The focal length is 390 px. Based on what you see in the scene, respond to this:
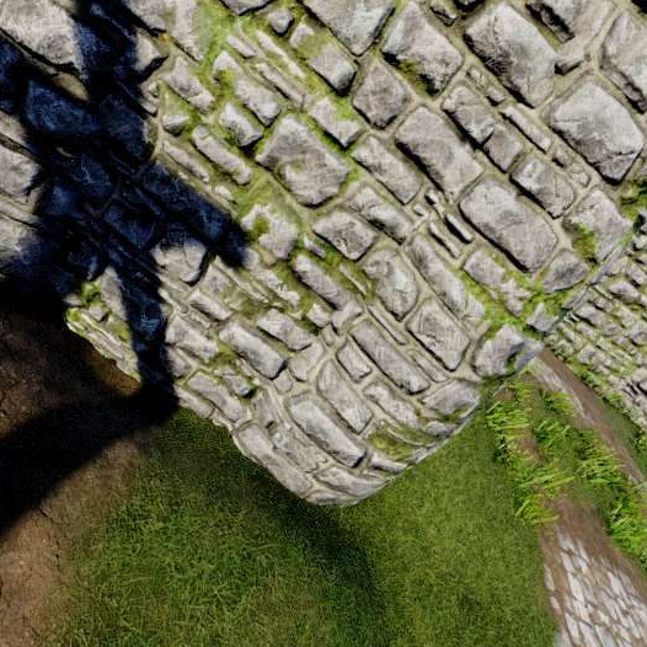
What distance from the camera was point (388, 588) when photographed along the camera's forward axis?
4.16m

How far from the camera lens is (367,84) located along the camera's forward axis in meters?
2.79

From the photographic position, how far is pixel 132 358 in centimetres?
401

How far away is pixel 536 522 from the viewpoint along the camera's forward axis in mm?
6045

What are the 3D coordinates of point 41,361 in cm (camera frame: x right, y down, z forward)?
(-246, 32, 327)

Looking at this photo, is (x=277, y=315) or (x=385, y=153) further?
(x=277, y=315)

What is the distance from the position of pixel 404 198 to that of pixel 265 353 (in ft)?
5.97

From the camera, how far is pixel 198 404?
4.16 m

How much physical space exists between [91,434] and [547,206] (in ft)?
12.5

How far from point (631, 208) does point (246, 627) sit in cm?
396

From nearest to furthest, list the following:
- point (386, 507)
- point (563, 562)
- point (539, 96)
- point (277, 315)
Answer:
1. point (539, 96)
2. point (277, 315)
3. point (386, 507)
4. point (563, 562)

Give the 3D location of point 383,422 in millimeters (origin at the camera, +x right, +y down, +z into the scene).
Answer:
(509, 860, 3519)

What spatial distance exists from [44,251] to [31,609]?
283cm

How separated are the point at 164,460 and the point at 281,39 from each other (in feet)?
11.2

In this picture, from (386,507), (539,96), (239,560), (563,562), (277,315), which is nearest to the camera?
(539,96)

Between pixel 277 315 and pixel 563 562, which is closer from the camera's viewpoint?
pixel 277 315

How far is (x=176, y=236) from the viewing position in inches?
130

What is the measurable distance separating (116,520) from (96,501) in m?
0.19

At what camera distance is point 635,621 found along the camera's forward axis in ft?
20.6

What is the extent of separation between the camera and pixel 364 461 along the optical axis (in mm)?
3842

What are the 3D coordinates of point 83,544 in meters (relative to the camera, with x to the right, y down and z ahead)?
(-1.50, 1.37, 2.40)

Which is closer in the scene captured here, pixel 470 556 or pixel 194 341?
pixel 194 341

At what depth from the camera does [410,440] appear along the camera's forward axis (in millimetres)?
3668
